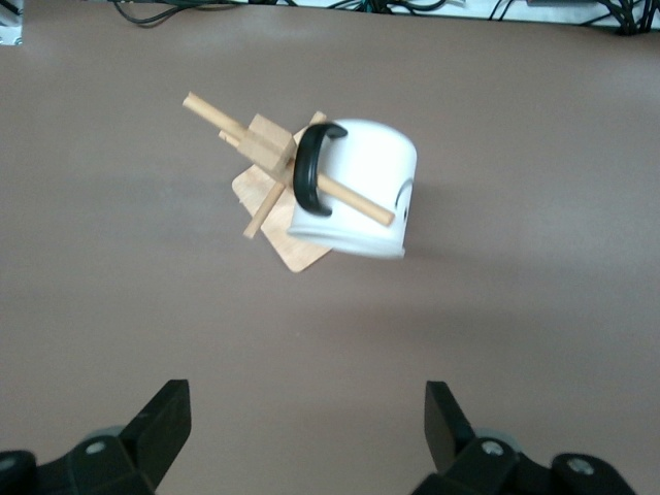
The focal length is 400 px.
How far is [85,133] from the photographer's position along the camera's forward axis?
0.577 meters

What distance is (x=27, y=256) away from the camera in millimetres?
584

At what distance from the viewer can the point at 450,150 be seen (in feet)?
1.865

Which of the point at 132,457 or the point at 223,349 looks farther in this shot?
the point at 223,349

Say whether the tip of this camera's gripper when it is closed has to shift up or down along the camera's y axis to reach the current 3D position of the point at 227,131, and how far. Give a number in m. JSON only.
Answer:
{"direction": "up", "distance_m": 0.139}

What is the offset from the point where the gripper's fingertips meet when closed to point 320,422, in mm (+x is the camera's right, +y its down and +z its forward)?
(-9, 188, 421)

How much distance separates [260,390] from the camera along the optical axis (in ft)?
1.920

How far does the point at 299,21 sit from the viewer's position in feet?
1.856

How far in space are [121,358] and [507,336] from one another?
56.8cm

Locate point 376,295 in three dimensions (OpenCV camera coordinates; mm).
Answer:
(63, 63, 578)

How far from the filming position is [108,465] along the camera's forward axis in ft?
0.319

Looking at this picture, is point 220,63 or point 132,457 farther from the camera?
point 220,63

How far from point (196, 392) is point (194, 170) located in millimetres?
325

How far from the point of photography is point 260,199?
0.565 m

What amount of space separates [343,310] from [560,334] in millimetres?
316

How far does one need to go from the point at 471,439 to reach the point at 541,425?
22.59 inches

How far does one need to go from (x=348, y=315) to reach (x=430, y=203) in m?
0.199

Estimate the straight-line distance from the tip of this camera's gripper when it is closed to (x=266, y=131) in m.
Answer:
0.154

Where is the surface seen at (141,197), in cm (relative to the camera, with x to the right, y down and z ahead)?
(-27.9, -7.9, 57.9)

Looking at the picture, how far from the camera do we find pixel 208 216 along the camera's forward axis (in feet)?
1.897

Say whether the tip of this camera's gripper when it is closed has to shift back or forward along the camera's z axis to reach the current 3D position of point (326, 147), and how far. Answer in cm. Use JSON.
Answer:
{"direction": "forward", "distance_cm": 12.3}

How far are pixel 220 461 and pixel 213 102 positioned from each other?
1.728 feet

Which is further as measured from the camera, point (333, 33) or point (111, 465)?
point (333, 33)

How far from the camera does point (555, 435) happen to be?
580 millimetres

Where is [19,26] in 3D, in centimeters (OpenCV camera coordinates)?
(-45.1, -32.4, 57.2)
